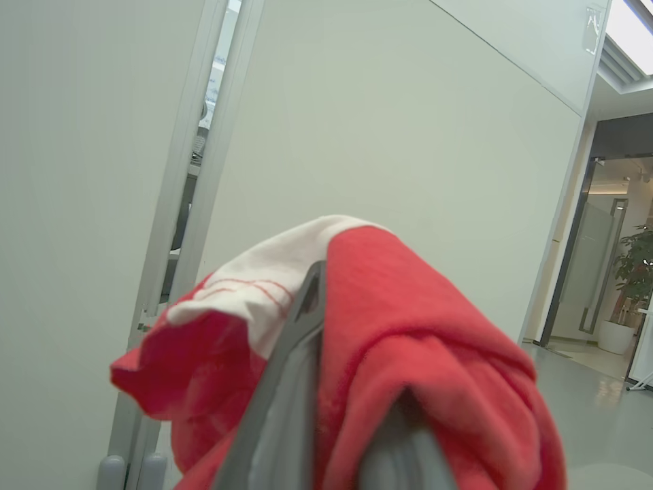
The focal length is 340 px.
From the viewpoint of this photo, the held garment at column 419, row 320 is 69 mm away.
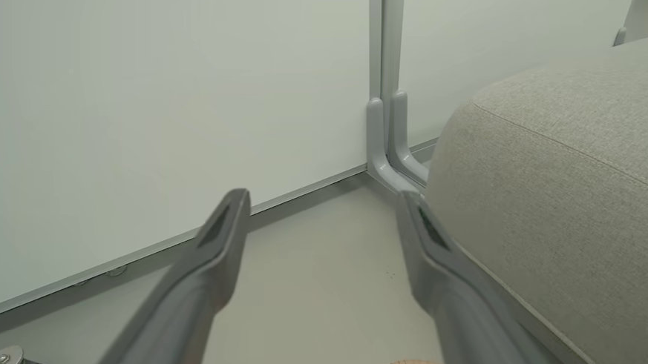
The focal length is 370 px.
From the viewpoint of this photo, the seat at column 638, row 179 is 356 mm away.
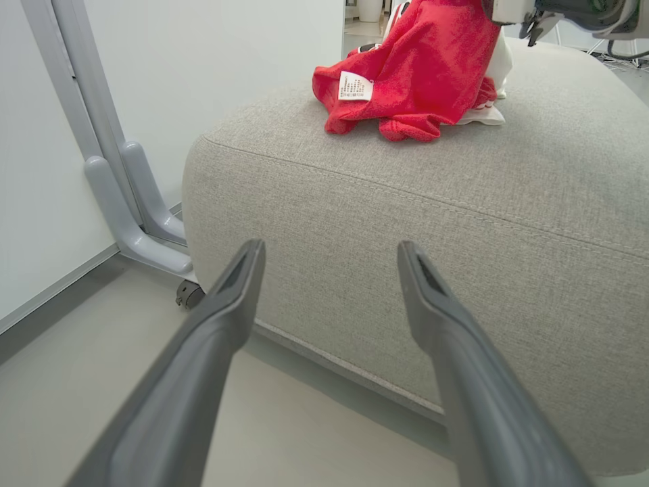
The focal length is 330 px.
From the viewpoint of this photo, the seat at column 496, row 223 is 243 mm away.
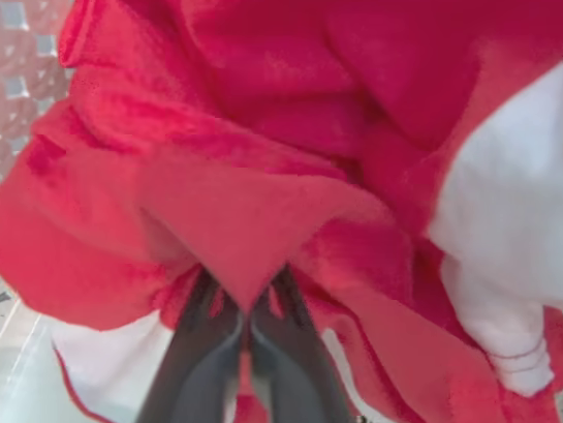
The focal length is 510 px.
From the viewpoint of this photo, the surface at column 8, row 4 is 92 mm away.
